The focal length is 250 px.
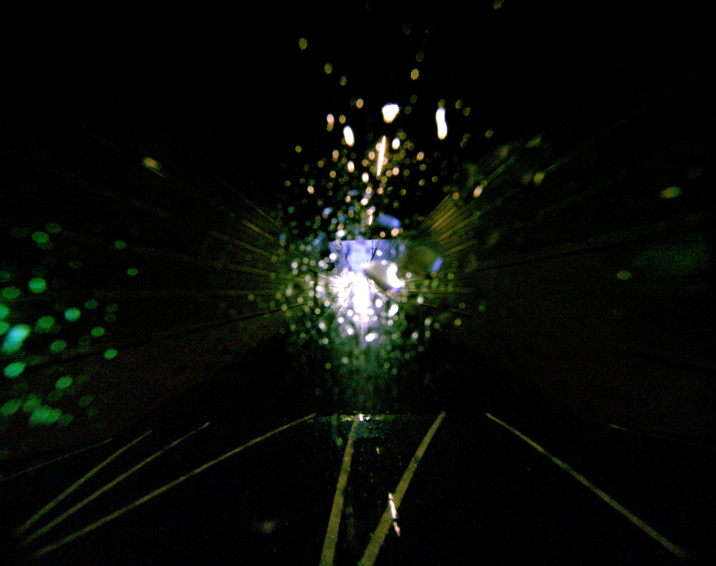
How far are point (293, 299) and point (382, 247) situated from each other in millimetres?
19091

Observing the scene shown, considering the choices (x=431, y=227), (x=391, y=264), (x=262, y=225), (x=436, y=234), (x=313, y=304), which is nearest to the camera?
(x=262, y=225)

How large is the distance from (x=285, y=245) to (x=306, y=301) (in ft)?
12.5

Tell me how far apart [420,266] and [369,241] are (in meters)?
9.05

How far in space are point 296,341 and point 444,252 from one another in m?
4.82

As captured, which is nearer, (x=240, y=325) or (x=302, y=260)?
(x=240, y=325)

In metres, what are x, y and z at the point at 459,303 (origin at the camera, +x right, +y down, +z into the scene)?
(2.35, 0.42, 5.89)

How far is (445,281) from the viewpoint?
268 inches

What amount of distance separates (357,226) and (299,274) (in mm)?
6273

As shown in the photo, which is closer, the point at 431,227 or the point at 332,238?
the point at 431,227

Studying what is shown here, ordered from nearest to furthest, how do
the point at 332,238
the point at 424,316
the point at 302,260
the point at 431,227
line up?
the point at 431,227 < the point at 424,316 < the point at 302,260 < the point at 332,238

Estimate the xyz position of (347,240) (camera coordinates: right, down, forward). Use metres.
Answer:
(-0.91, -3.36, 18.49)

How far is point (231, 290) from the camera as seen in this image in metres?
4.97

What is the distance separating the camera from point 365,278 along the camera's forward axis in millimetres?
58811

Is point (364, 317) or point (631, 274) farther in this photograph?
point (364, 317)

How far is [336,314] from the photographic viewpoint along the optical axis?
41.2 ft

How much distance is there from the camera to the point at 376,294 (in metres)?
26.8

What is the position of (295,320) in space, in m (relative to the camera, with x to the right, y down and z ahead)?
(-2.45, 1.33, 9.66)

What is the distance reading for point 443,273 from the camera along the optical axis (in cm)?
704

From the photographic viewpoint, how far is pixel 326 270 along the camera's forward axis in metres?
18.1

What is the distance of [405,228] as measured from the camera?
13.0 m

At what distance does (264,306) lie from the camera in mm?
6533

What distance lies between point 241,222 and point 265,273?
5.31 ft
